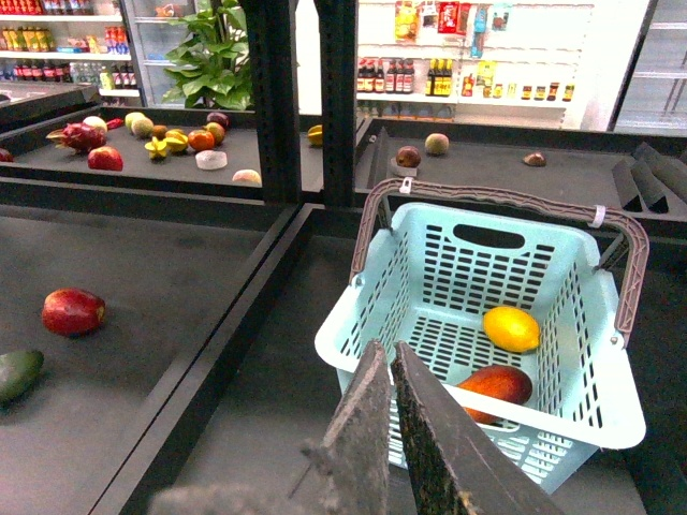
- Which one is closer to the lens, the point at (x=449, y=234) or the point at (x=365, y=241), in this image?
- The point at (x=365, y=241)
- What is the direct line distance between the point at (x=365, y=241) and the point at (x=449, y=234)?
- 23.0 cm
- Checking: how far is the point at (x=204, y=347) from my camera right now?
- 60.4 cm
- From where this photo was taken, how far away is the point at (x=347, y=440)?
- 7.2 cm
- Estimate the camera's range to the point at (x=369, y=413).
- 8.3 cm
